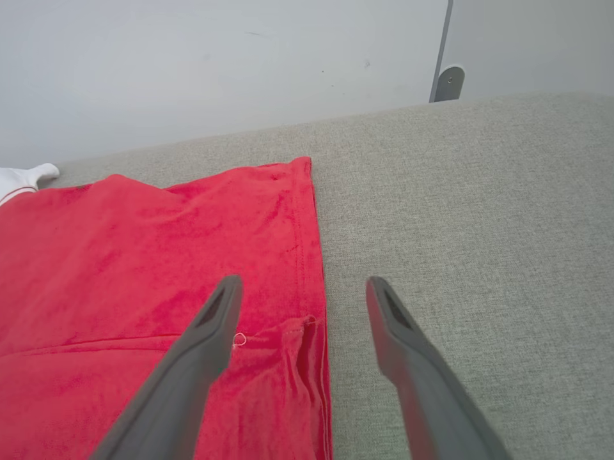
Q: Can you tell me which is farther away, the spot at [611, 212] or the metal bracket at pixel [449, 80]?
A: The metal bracket at pixel [449, 80]
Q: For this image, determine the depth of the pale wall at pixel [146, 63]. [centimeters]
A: About 43.5 cm
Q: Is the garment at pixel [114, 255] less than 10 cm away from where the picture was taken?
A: No
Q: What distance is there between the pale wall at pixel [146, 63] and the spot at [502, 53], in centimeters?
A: About 50.9 cm
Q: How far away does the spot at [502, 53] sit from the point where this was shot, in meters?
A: About 0.453 m
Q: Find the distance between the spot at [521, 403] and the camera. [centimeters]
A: About 16.3 cm
